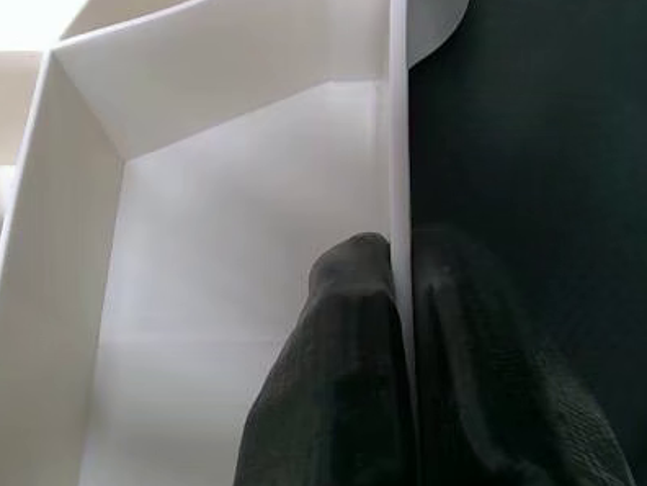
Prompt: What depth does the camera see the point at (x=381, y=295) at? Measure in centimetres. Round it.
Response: 8

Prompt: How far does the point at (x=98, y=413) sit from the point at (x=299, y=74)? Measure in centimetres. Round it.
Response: 8

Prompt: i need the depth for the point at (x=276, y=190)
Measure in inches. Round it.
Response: 6

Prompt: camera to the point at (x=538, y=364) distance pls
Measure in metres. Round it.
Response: 0.06

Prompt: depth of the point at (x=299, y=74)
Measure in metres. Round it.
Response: 0.15

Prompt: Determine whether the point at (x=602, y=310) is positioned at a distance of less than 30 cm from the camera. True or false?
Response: True

